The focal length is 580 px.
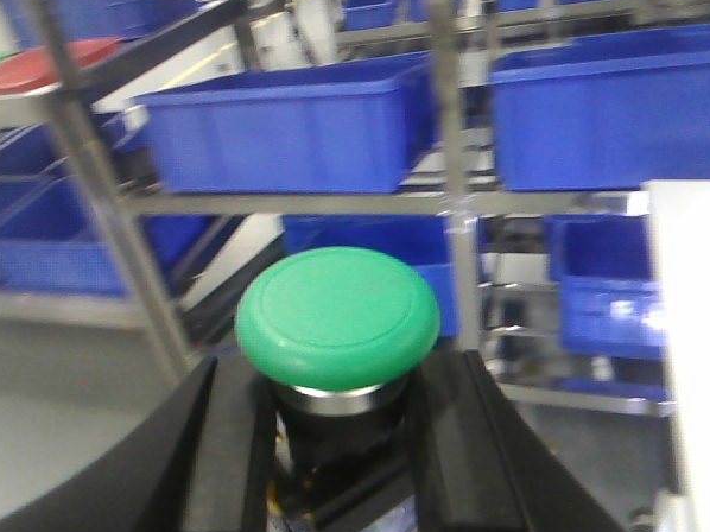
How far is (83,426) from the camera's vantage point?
5.192 feet

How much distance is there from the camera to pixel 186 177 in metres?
1.03

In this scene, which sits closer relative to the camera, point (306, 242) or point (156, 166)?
point (156, 166)

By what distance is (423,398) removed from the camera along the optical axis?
0.10 metres

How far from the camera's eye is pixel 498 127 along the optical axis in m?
0.82

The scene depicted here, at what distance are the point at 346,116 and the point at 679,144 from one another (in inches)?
17.38

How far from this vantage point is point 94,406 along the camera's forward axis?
1.64 meters

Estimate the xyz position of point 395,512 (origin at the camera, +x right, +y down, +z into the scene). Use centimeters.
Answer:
(1.5, 9.2, 22.6)

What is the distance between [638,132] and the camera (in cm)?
76.6

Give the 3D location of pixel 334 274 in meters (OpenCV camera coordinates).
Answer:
(-0.004, 0.002, 0.112)

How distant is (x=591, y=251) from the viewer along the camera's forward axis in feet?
3.86

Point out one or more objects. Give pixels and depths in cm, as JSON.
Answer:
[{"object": "green button", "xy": [336, 317], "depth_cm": 10.3}]

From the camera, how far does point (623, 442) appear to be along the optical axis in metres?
1.28

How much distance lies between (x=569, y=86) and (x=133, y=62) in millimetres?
851

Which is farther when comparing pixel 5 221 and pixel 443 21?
pixel 5 221

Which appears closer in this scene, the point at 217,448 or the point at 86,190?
the point at 217,448

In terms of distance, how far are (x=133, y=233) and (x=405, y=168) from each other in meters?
0.57

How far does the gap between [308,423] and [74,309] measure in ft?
4.68
